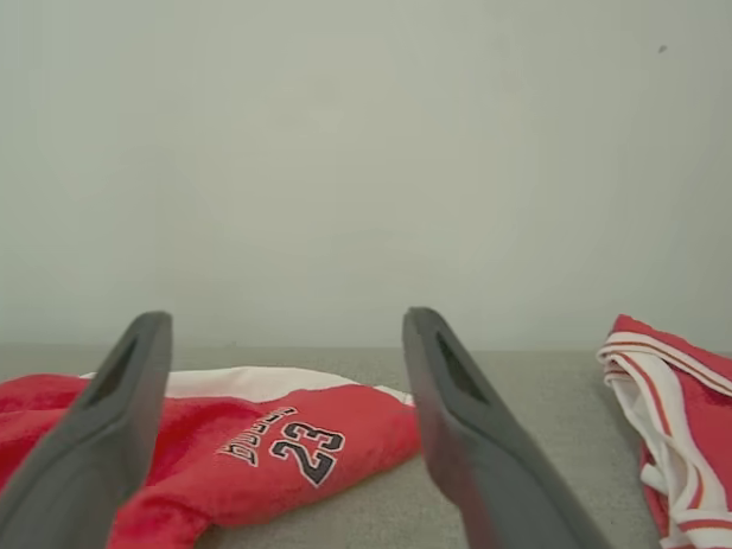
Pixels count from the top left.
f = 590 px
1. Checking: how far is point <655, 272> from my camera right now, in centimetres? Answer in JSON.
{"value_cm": 59.5}
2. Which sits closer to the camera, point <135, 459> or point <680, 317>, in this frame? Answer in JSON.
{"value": "point <135, 459>"}
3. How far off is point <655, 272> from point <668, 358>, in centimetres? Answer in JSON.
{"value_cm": 27.7}
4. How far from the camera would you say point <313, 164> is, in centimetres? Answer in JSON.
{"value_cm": 57.9}
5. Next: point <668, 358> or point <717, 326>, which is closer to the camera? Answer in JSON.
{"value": "point <668, 358>"}
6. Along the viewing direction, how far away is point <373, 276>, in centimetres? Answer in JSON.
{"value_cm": 61.5}
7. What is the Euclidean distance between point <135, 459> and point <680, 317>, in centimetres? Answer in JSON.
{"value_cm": 63.2}
